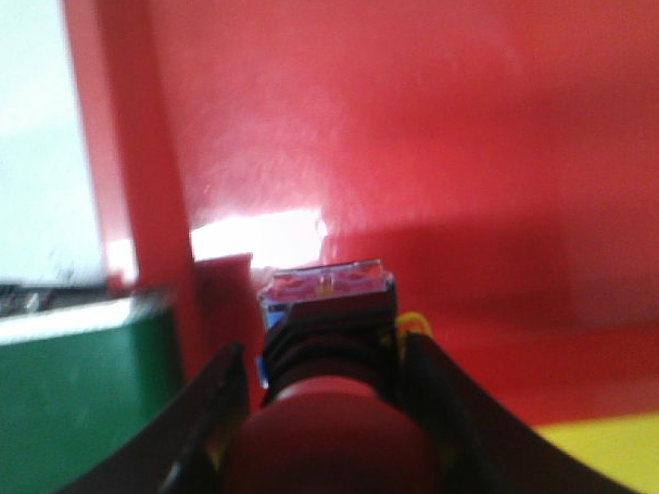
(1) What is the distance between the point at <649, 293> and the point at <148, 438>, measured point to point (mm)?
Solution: 198
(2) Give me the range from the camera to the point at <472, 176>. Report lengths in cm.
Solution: 21.2
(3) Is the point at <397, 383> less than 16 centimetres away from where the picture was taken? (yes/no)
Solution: Yes.
